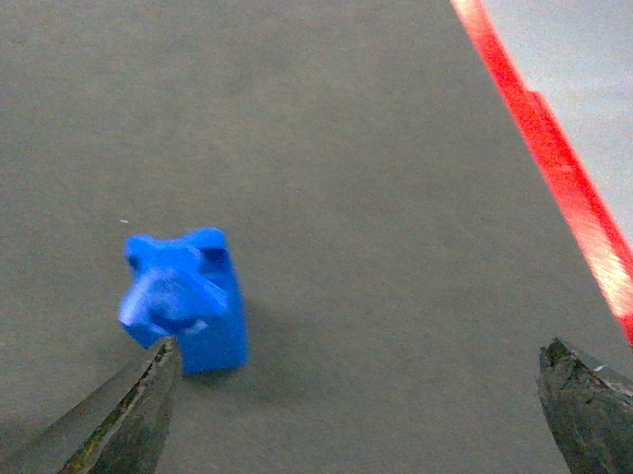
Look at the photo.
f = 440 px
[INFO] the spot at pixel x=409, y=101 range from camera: 0.400 meters.
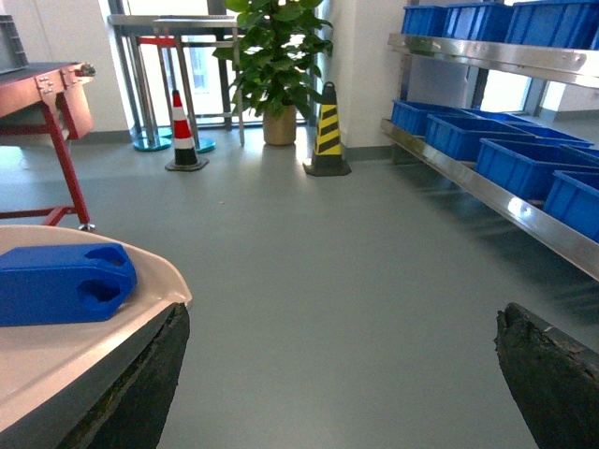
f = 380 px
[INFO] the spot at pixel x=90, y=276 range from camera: 0.255 meters.
